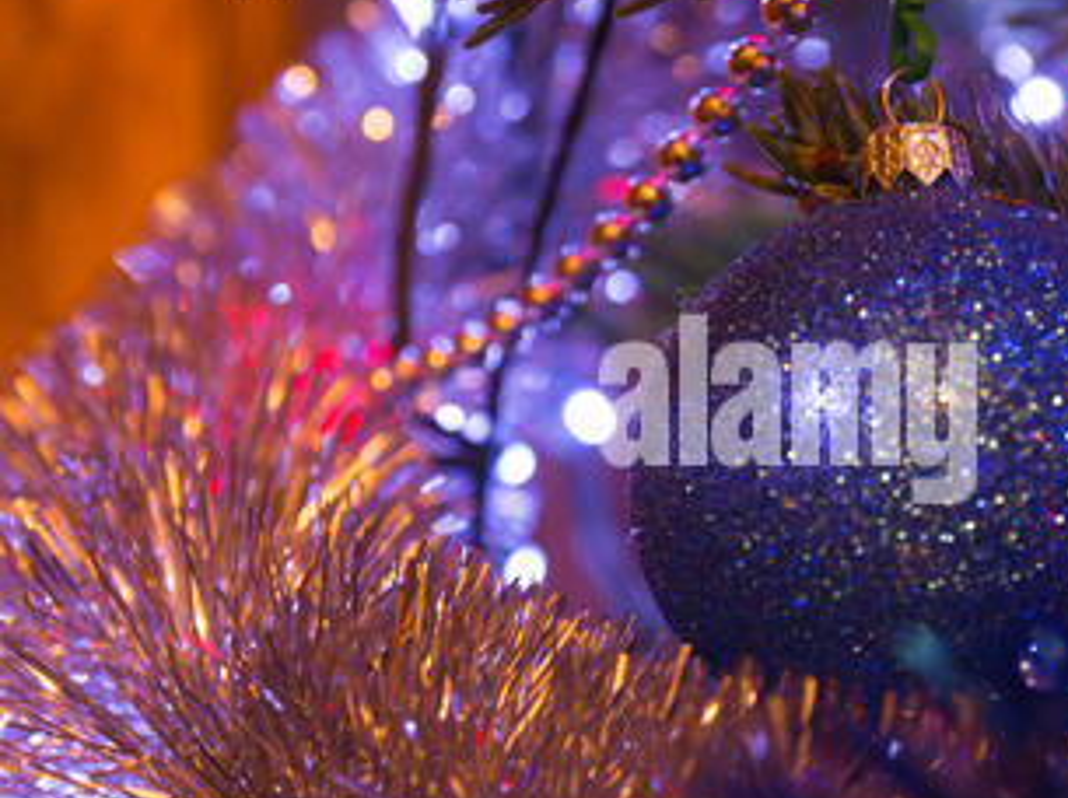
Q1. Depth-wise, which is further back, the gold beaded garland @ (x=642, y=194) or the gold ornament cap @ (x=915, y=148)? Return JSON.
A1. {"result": "gold beaded garland"}

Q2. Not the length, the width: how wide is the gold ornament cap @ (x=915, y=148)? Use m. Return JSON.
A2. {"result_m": 0.013}

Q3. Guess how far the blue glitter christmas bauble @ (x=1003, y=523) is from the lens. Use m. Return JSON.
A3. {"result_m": 0.256}

